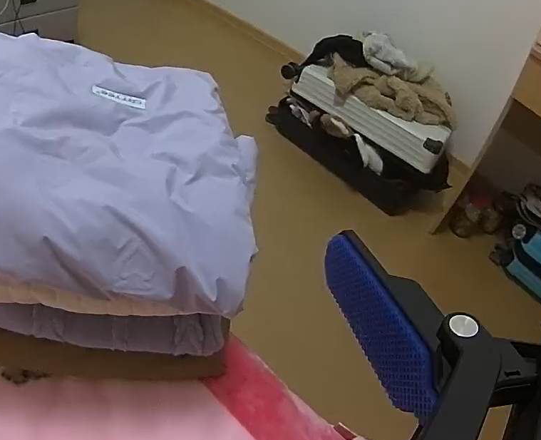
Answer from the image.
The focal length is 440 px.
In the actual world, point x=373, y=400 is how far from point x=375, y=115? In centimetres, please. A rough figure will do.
92 centimetres

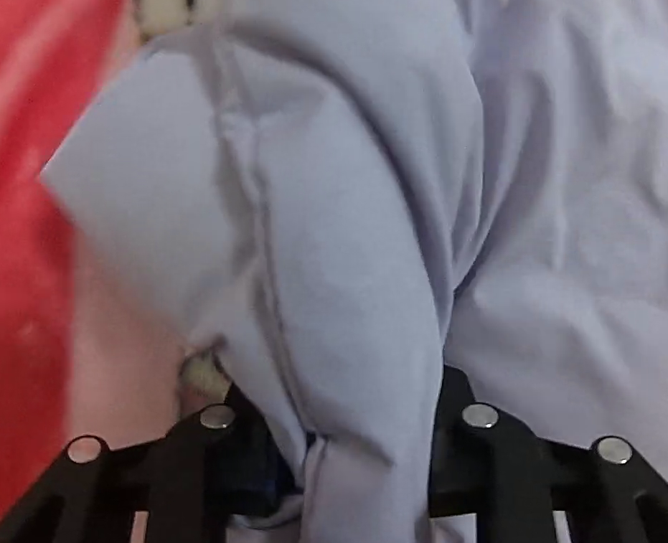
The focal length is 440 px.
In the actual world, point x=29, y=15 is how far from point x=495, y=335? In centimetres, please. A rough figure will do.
26 centimetres

